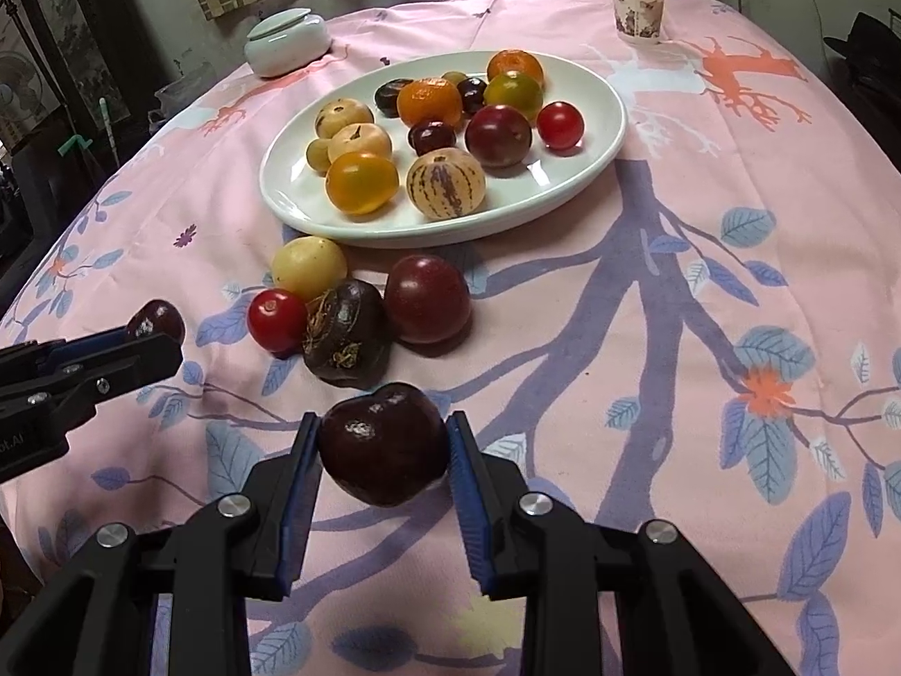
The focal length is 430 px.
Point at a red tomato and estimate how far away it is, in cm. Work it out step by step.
Pixel: (275, 316)
Endpoints: (277, 289), (277, 354)
Size in pixels = 354 - 289 = 65 px
Real size ~ 3.1 cm
Depth = focal length * real size / size in pixels = 430 * 3.1 / 65 = 20.5 cm
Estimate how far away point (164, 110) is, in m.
1.059
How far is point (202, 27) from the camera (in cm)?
122.4
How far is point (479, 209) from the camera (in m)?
0.232
